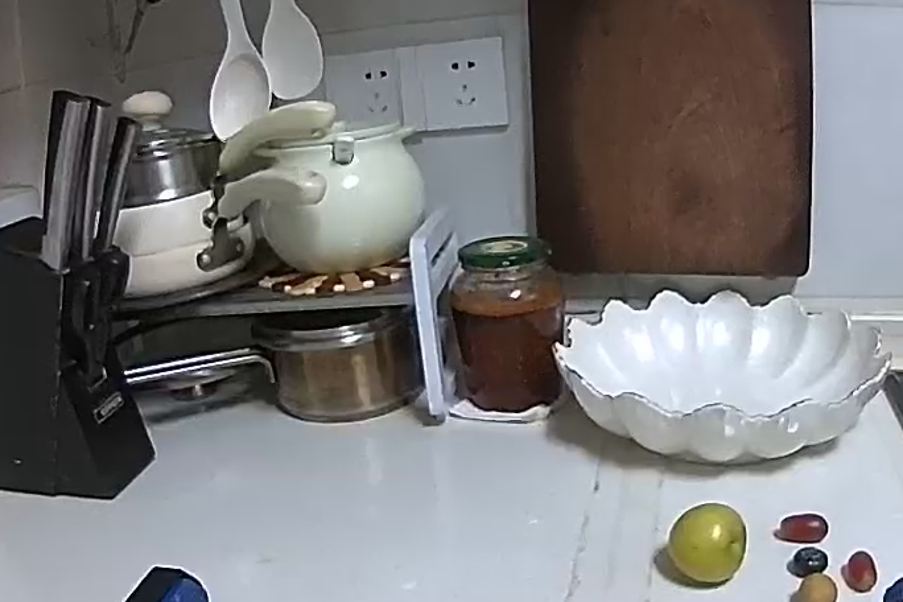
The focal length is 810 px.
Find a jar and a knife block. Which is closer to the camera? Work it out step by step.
Jar: at (506, 295), depth ≈ 69.0 cm
Knife block: at (52, 413), depth ≈ 56.9 cm
Compare the depths: 56.9 < 69.0
Closer to the camera: knife block
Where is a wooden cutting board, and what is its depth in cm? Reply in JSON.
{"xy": [668, 20], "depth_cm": 70.5}
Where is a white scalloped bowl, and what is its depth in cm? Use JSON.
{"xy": [720, 383], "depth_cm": 74.8}
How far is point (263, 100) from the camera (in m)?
0.718
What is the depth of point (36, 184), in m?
0.732
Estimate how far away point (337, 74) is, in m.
0.796
